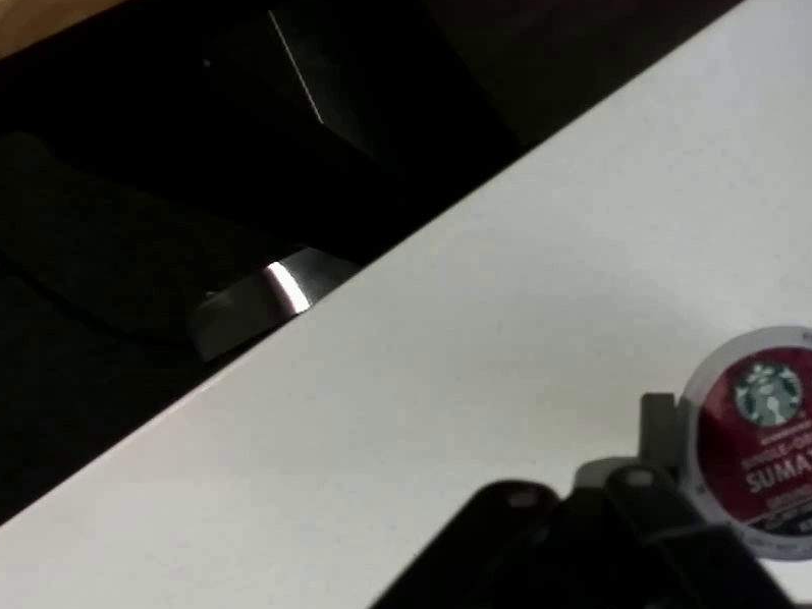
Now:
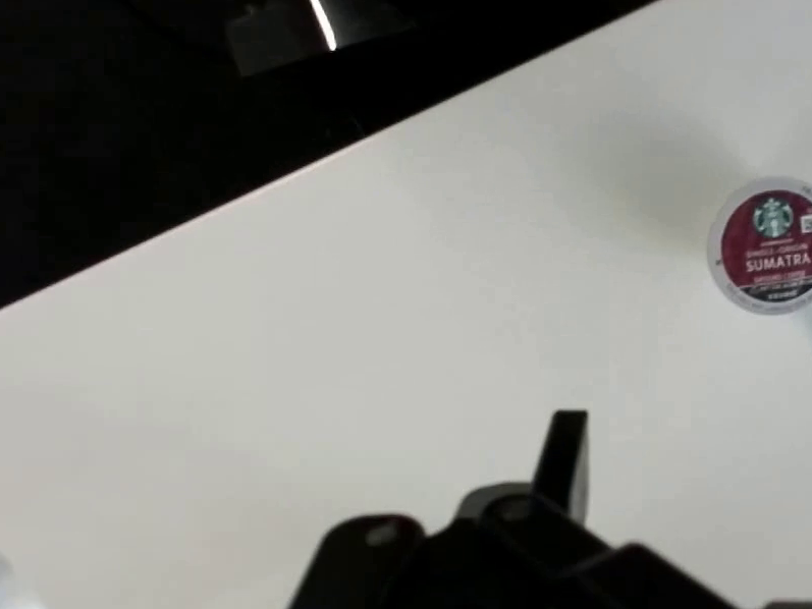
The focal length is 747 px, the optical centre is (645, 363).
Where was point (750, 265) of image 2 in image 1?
[753, 481]
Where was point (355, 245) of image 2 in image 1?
[160, 566]
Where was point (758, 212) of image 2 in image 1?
[742, 391]
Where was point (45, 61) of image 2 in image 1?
[14, 387]
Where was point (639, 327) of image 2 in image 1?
hidden
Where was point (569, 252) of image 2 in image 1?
hidden
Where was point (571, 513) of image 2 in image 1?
on the gripper
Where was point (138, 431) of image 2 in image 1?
out of view
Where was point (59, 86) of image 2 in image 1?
[29, 408]
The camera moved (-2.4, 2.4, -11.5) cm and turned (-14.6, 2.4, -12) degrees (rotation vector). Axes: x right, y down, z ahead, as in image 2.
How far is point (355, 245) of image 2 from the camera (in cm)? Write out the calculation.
Same point in image 1: (160, 566)
Lens distortion: small
Corrected for the turn = (160, 566) rotated by (14.6, -2.4, 12) degrees = (112, 267)
Parallax in x = 112 - 355 = -243 px
Pixels from centre = 112 - 645 = -533 px
Depth = (focal length · move right - pixels from centre · move ahead) / parallax = (747 · (-2.4) - (-533) · (-11.5)) / (-243) = (-1792.8 - 6129.5) / (-243) = -7922.3 / (-243) = 32.6 cm
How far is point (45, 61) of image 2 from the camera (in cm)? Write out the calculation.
Same point in image 1: (14, 387)
Lens distortion: small
Corrected for the turn = (14, 387) rotated by (14.6, -2.4, 12) degrees = (-44, 43)
Parallax in x = -44 - 45 = -89 px
Pixels from centre = -44 - 645 = -689 px
Depth = (focal length · move right - pixels from centre · move ahead) / parallax = (747 · (-2.4) - (-689) · (-11.5)) / (-89) = (-1792.8 - 7923.5) / (-89) = -9716.3 / (-89) = 109.2 cm
